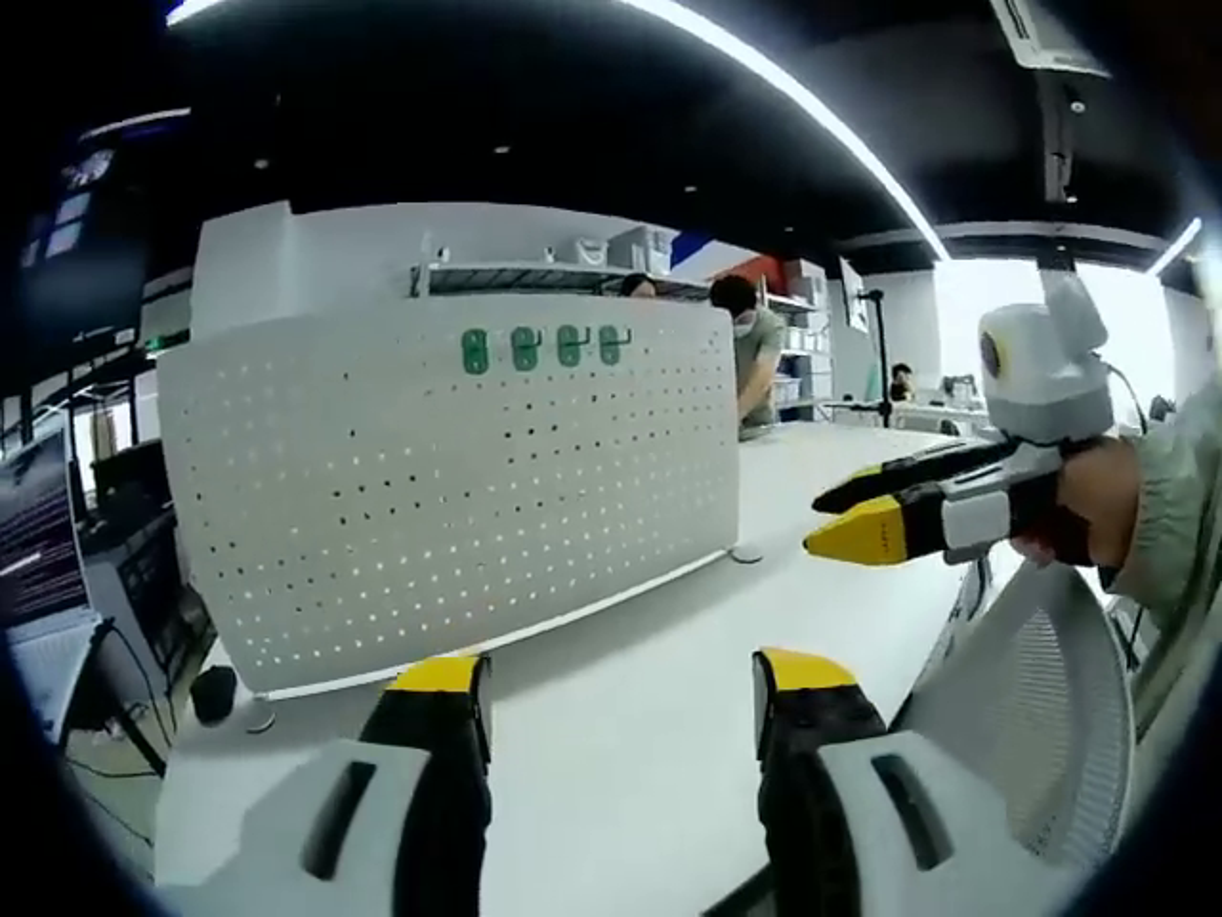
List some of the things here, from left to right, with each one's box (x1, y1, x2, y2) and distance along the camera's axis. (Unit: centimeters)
white pegboard: [158, 294, 739, 693], 31.6 cm
metal shelf: [412, 262, 708, 302], 216.3 cm
green hook: [460, 329, 491, 374], 36.4 cm
green hook: [510, 327, 544, 371], 38.8 cm
white storage box: [556, 237, 609, 267], 262.4 cm
green hook: [558, 325, 592, 369], 41.7 cm
green hook: [600, 325, 632, 365], 44.4 cm
white storage box: [607, 225, 672, 277], 278.0 cm
white storage box: [785, 260, 829, 309], 394.4 cm

